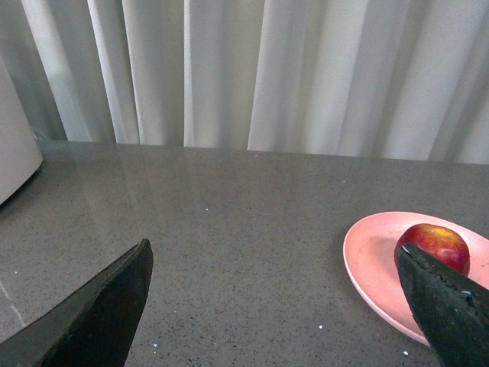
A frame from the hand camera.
The distance from the camera to the plate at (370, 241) is 453 millimetres.
Only counting the approach direction, the apple is forward of the fingertip plane by 193 millimetres.
The sideways correction needed to align the end effector with the plate is 181 millimetres right.
